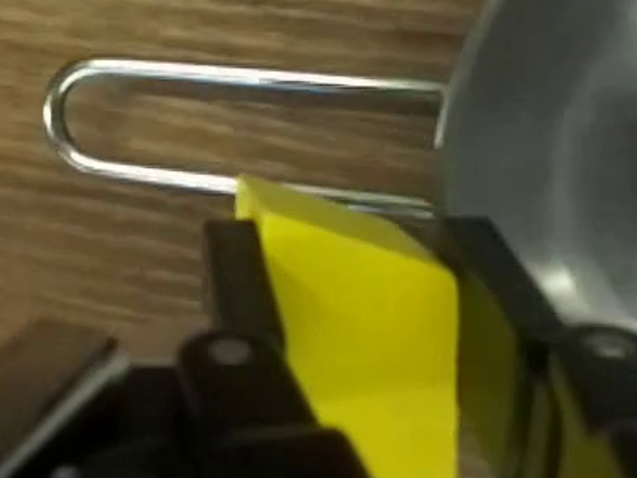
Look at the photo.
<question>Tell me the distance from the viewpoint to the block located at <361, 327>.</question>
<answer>Estimated at 16.4 centimeters.</answer>
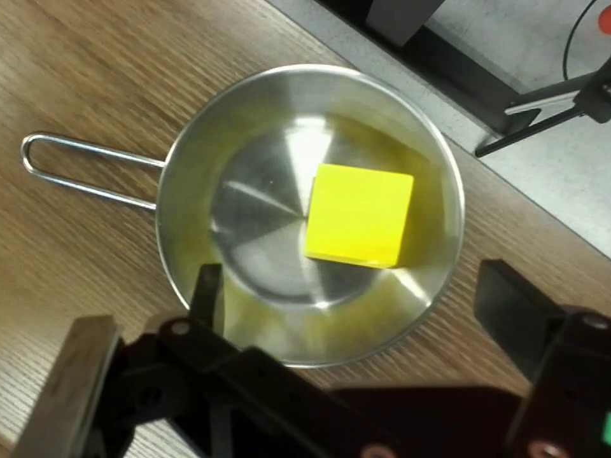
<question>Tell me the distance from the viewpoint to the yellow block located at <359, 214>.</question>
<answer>Estimated at 20.5 centimeters.</answer>
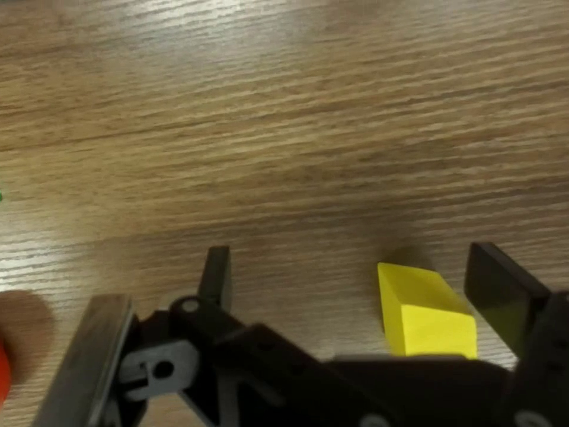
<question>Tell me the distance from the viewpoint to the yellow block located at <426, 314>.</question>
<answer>Estimated at 16.3 centimeters.</answer>
